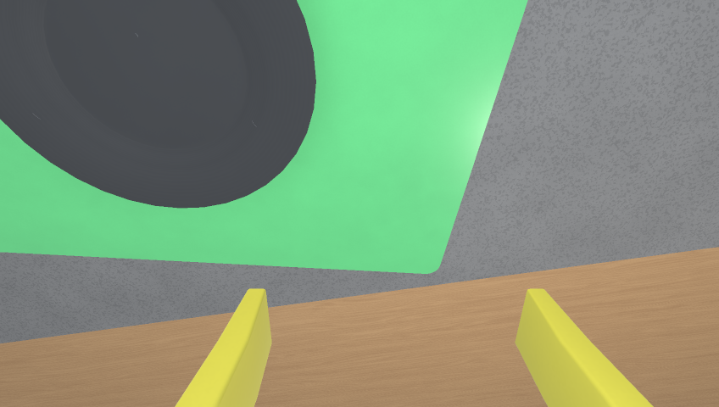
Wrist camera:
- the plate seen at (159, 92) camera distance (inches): 9.0
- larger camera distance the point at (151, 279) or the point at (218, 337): point at (218, 337)
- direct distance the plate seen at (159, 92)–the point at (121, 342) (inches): 68.7
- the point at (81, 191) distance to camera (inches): 10.8
